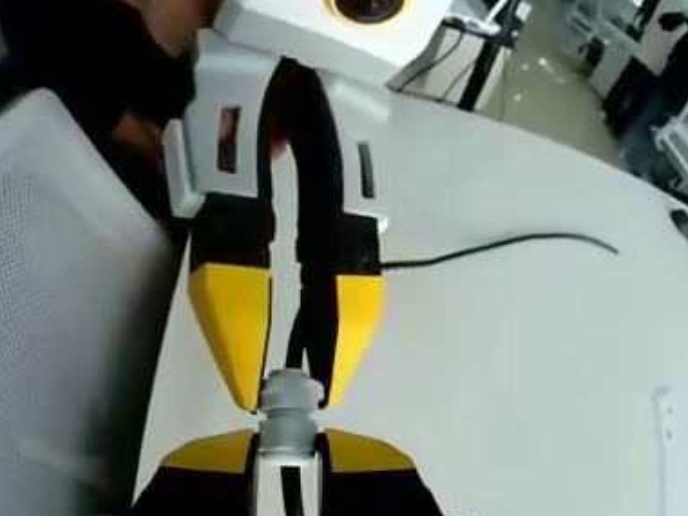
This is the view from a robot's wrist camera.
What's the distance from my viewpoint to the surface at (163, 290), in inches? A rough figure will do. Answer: about 13 inches
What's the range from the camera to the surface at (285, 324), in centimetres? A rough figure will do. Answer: about 30 centimetres
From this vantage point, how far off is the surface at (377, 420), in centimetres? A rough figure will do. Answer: about 28 centimetres
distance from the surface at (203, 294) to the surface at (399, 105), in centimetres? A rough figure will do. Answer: about 49 centimetres
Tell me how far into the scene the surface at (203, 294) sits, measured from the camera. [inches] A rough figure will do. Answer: about 4 inches
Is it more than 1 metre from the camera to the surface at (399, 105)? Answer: no
